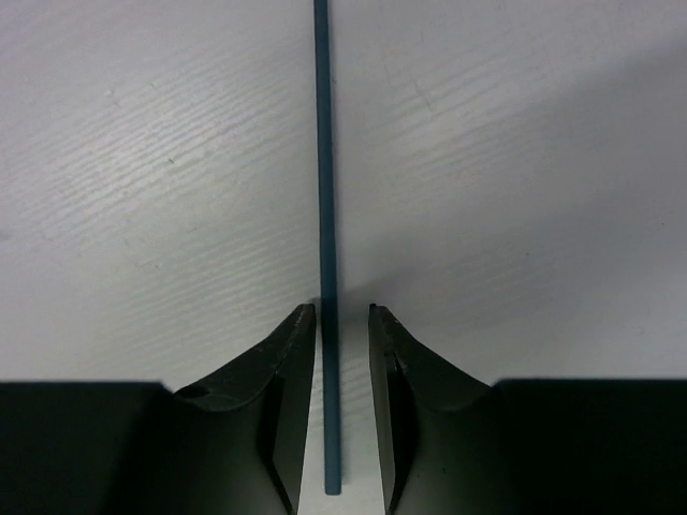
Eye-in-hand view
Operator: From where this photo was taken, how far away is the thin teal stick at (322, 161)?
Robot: About 5.4 in.
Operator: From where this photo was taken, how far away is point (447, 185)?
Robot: Maybe 5.4 in.
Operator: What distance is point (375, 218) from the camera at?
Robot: Estimated at 5.5 in.
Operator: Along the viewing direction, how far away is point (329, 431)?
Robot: Roughly 6.2 in from the viewpoint.
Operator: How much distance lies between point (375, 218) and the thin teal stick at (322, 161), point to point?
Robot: Somewhere around 1.0 in.
